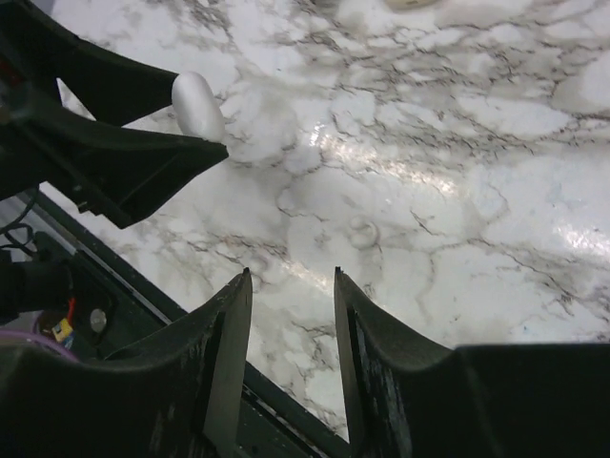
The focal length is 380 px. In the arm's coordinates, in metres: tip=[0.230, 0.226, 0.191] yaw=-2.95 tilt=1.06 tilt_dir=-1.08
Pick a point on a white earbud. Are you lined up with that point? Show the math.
White earbud: pixel (195, 107)
Spot straight below the gripper: (399, 276)
Gap right in the image ≈ -0.100 m
Gap up in the image ≈ 0.113 m
Image right, in the arm's axes = (cos(yaw), sin(yaw)) = (cos(-2.95), sin(-2.95)) = (-0.982, -0.190)
Image up, in the arm's axes = (-sin(yaw), cos(yaw)) = (0.190, -0.982)
Move = gap right * image right + gap up * image up = -0.100 * (-0.982, -0.190) + 0.113 * (0.190, -0.982) = (0.120, -0.092) m
Goal = tip + move = (0.230, 0.226) + (0.120, -0.092) = (0.350, 0.134) m
Length of the move = sqrt(0.120^2 + (-0.092)^2) = 0.151 m
Lined up (within 0.02 m)? 0.151 >= 0.02, so no
